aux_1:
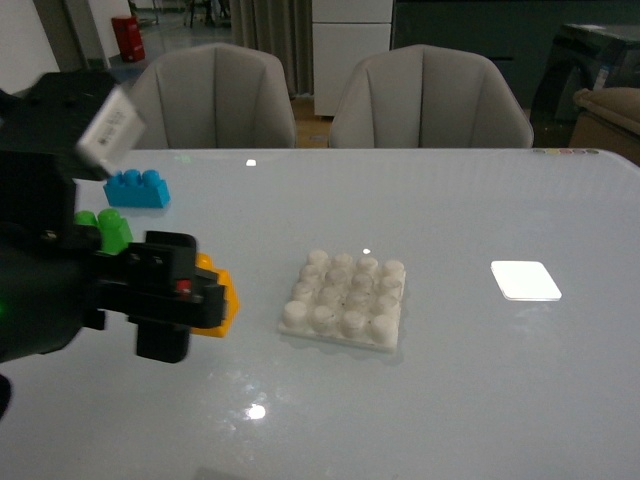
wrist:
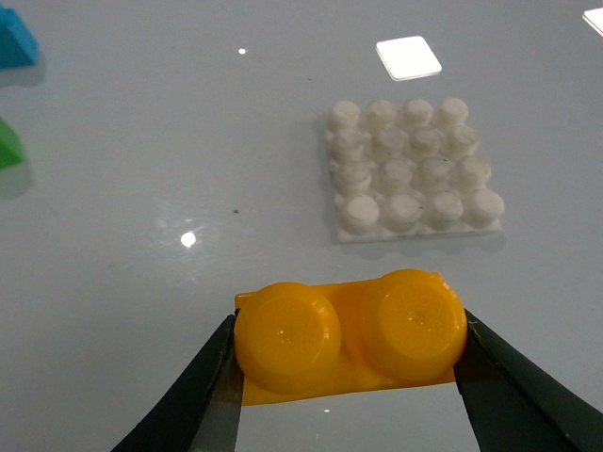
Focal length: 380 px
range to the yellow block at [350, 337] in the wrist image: 0.095 m
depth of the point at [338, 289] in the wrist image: 0.100 m
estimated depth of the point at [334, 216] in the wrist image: 0.296 m
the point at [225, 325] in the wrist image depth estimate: 0.092 m
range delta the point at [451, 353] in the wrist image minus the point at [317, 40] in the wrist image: -0.315 m
